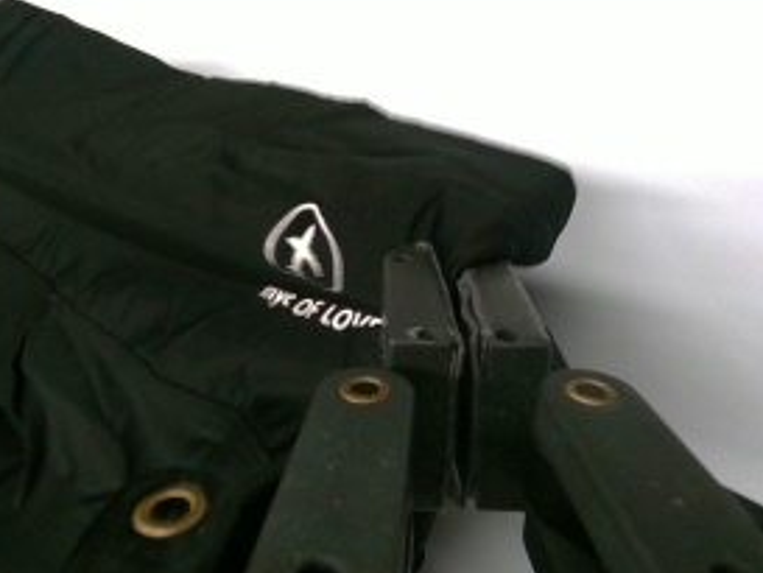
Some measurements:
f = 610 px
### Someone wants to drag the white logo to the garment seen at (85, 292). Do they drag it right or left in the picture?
left

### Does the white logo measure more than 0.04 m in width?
no

